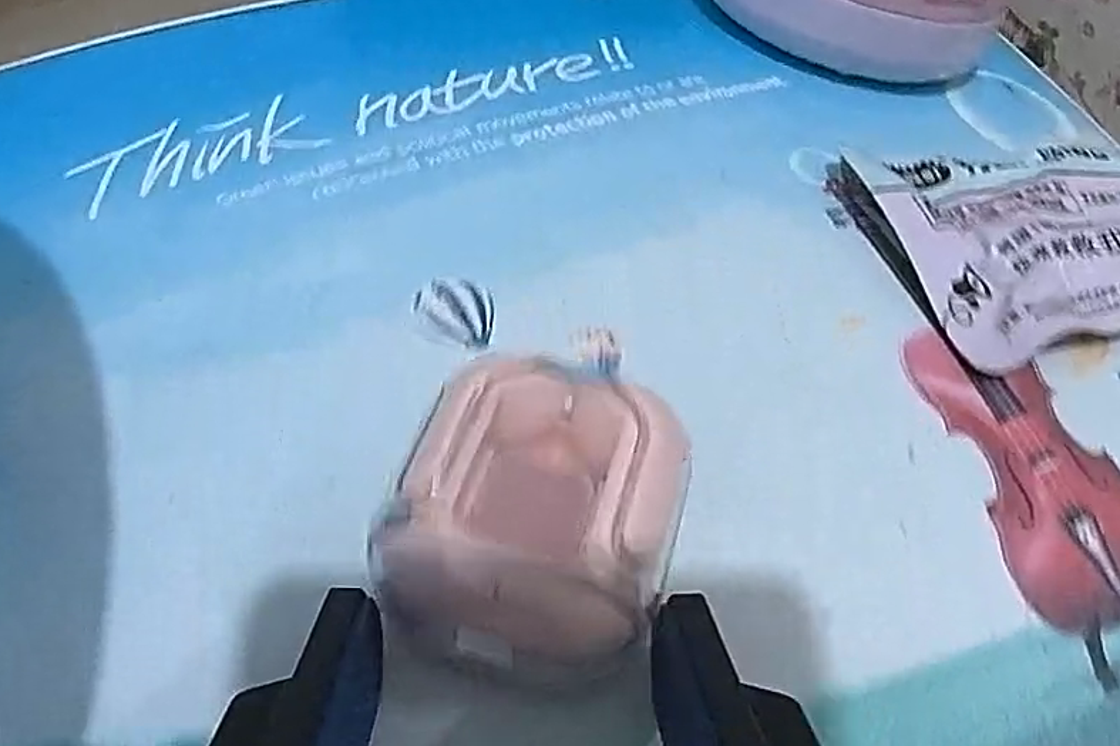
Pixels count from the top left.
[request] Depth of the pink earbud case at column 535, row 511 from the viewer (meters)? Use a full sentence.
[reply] The depth of the pink earbud case at column 535, row 511 is 0.114 meters.
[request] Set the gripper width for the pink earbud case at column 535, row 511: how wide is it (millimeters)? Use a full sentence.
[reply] The width across the pink earbud case at column 535, row 511 works out to 39 millimeters.
